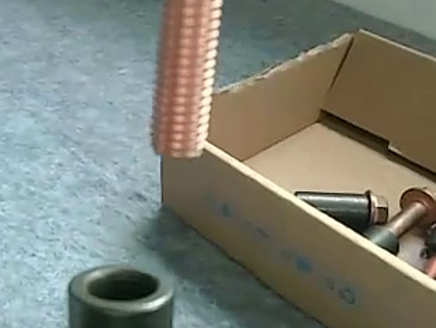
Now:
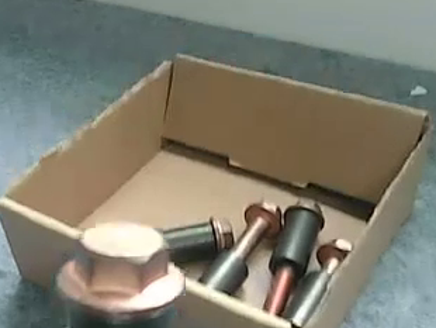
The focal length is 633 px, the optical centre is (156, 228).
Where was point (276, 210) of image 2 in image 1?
out of view
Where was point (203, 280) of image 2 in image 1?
[352, 246]
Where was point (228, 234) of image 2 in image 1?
[384, 210]
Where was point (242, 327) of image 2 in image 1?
[405, 287]
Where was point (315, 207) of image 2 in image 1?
out of view
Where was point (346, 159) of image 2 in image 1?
out of view
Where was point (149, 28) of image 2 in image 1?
[317, 12]
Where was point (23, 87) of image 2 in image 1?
hidden
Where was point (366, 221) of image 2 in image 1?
out of view
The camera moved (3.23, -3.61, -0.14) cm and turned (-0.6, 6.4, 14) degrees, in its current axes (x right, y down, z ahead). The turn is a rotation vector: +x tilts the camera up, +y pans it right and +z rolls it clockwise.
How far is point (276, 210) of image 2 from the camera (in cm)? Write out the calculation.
In image 1: out of view, so can't triangulate
Depth by eye: about 31.8 cm
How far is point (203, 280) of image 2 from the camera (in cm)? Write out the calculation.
In image 1: (352, 246)
Lens distortion: small
Corrected for the turn = (352, 246) rotated by (0.6, -6.4, -14) degrees = (275, 201)
Parallax in y = 201 - 280 = -79 px
Pixels from centre = 201 - 228 = -27 px
Depth = (focal length * move down - pixels from centre * move ahead) / parallax = (633 * (-3.61) - (-27) * (-0.14)) / (-79) = (-2285.13 - 3.78) / (-79) = -2288.91 / (-79) = 29.0 cm
